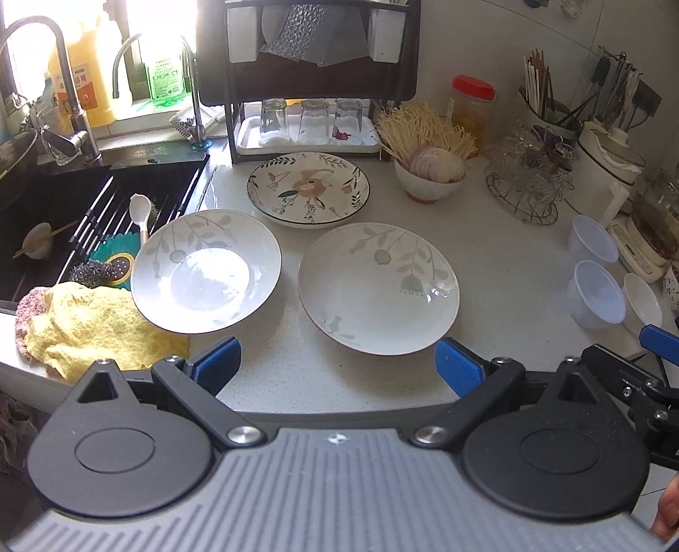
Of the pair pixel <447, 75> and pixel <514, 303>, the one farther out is pixel <447, 75>.
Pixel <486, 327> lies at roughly 14 inches from the camera.
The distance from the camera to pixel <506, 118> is 23 inches.
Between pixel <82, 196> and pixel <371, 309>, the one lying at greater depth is pixel <82, 196>.
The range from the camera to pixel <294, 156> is 20 inches.
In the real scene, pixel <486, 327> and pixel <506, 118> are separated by 19 inches, point to point.
